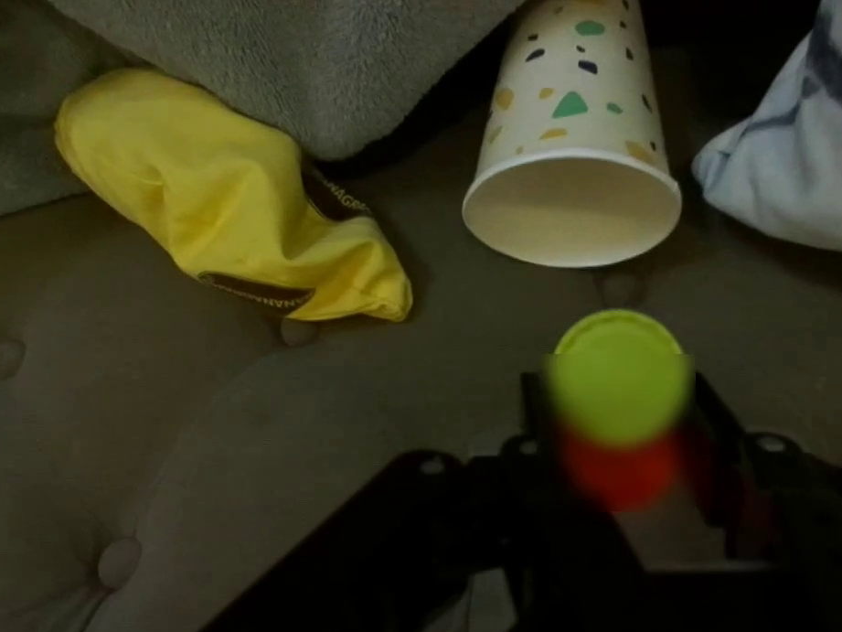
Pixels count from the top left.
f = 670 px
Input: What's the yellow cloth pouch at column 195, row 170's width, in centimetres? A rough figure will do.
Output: 7
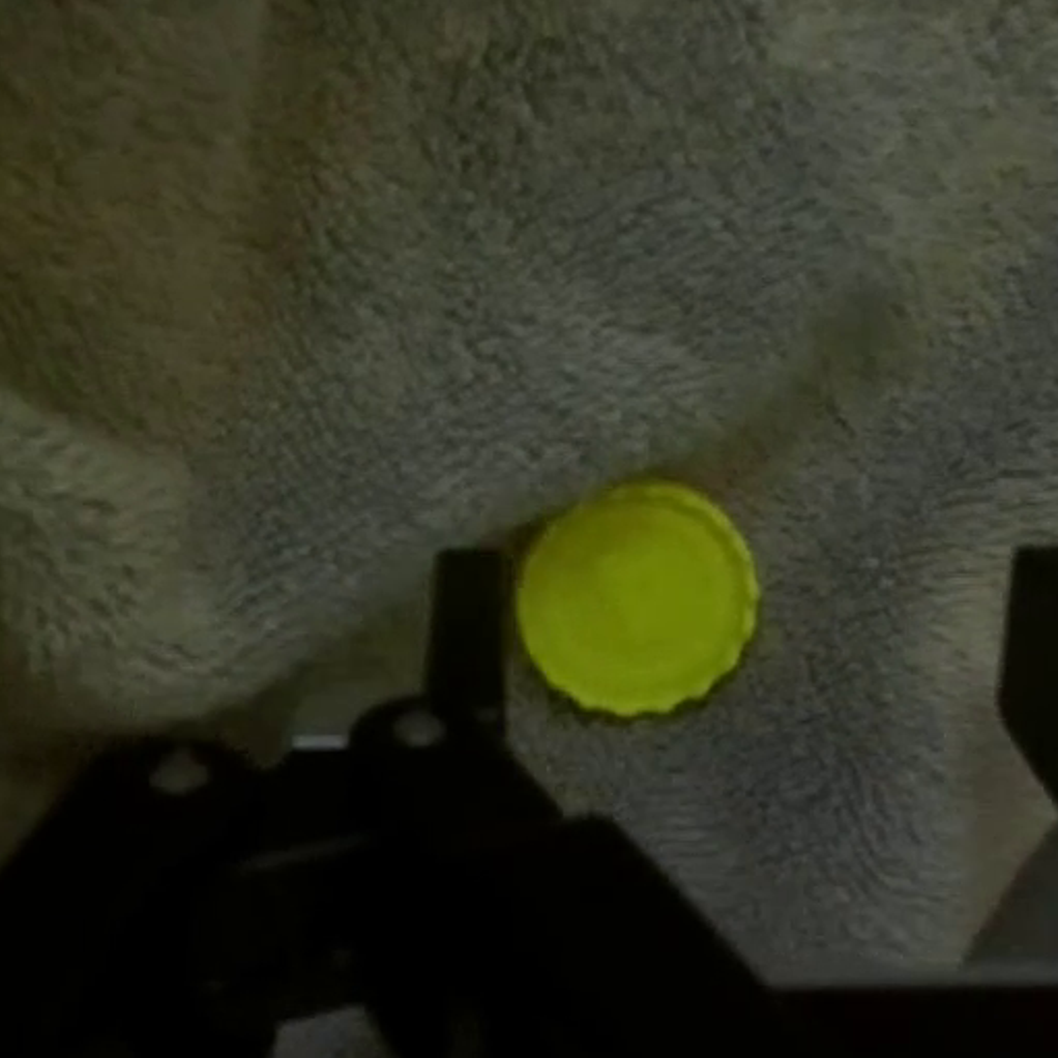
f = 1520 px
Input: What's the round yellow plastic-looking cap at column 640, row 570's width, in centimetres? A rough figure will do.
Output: 3
